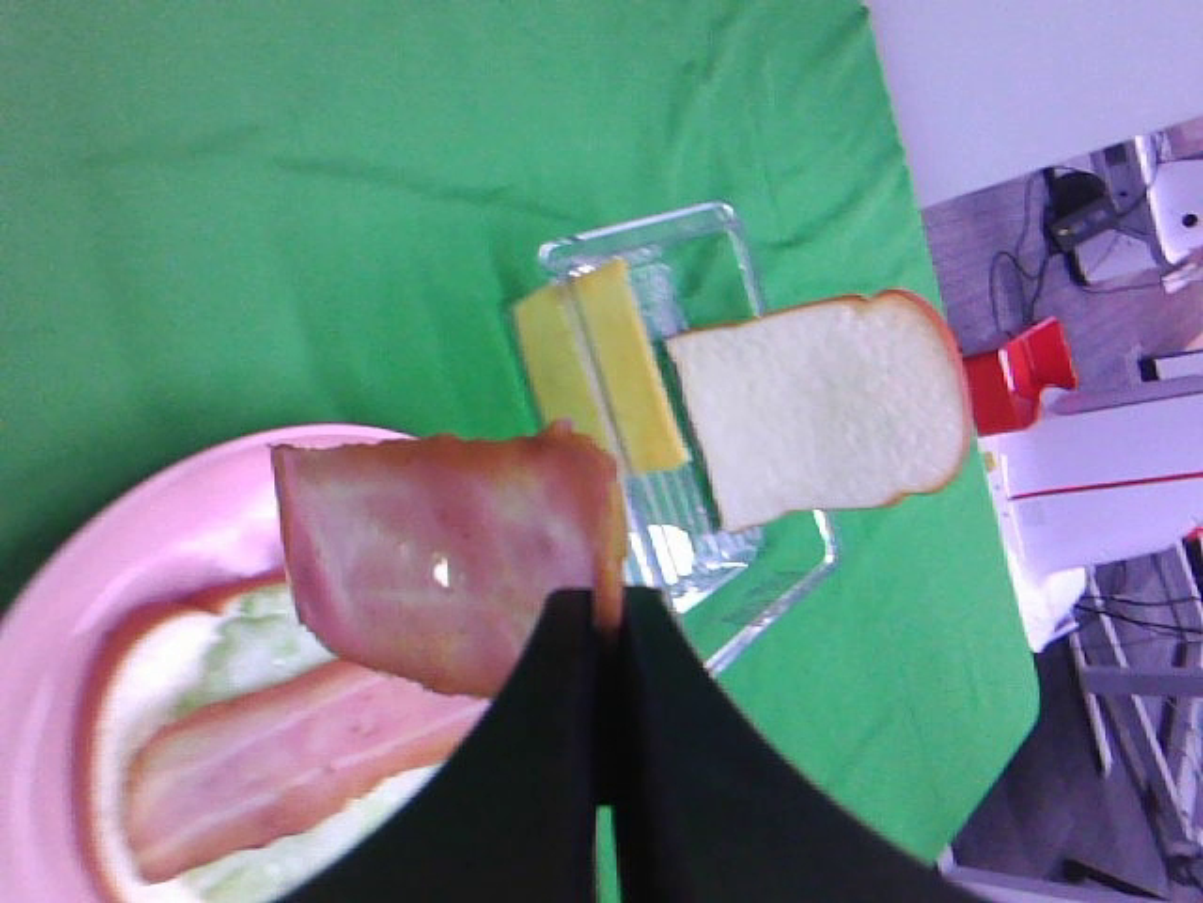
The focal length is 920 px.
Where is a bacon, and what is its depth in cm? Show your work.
Location: (256, 766)
Opposite edges: (277, 685), (323, 816)
Apparent size = sqrt((323 - 277)^2 + (816 - 685)^2) = 139 px
Actual size: about 4.4 cm
Depth = focal length * actual size / apparent size = 920 * 4.4 / 139 = 29.1 cm
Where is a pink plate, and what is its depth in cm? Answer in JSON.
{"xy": [198, 527], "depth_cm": 29.1}
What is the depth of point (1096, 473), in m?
1.767
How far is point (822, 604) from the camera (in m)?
0.545
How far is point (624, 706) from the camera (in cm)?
9.2
